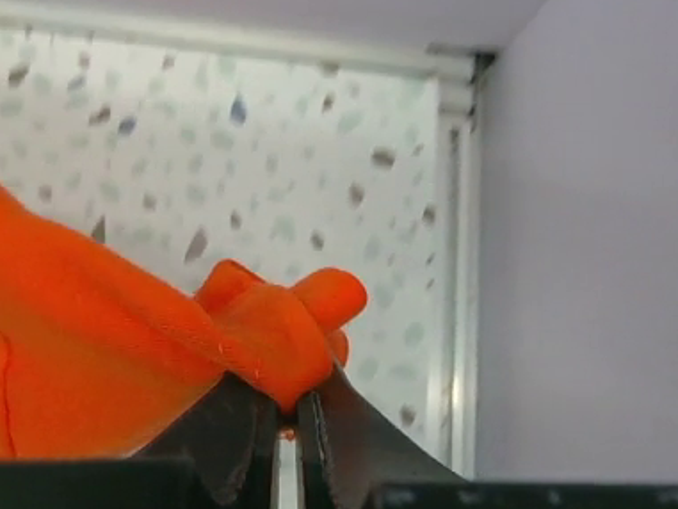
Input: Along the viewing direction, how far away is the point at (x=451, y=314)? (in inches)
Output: about 22.5 inches
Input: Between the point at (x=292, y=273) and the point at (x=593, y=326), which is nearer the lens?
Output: the point at (x=593, y=326)
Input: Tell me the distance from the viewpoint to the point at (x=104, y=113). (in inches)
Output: about 21.4 inches
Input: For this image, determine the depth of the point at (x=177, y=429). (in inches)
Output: about 3.5 inches
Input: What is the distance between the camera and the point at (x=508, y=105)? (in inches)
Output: about 23.2 inches
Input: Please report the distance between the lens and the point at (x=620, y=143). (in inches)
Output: about 16.6 inches
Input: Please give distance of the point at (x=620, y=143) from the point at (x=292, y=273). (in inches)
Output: about 9.8 inches
